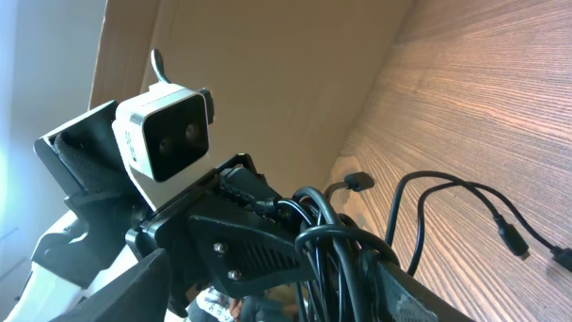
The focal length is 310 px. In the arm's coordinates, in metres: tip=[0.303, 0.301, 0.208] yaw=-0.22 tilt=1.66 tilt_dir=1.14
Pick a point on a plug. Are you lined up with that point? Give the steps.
Plug: at (514, 241)
Going straight down, the gripper lands at: (341, 291)
Offset right in the image ≈ 0.014 m
Offset up in the image ≈ 0.144 m
Image right, in the arm's axes = (cos(yaw), sin(yaw)) = (cos(-0.22), sin(-0.22)) = (0.976, -0.218)
Image up, in the arm's axes = (-sin(yaw), cos(yaw)) = (0.218, 0.976)
Move = offset right × image right + offset up × image up = 0.014 × (0.976, -0.218) + 0.144 × (0.218, 0.976) = (0.045, 0.137) m
New position = tip + move = (0.303, 0.301) + (0.045, 0.137) = (0.348, 0.438) m
Distance to move = √(0.045² + 0.137²) = 0.144 m
Lined up (within 0.02 m)? 0.144 ≥ 0.02, so no
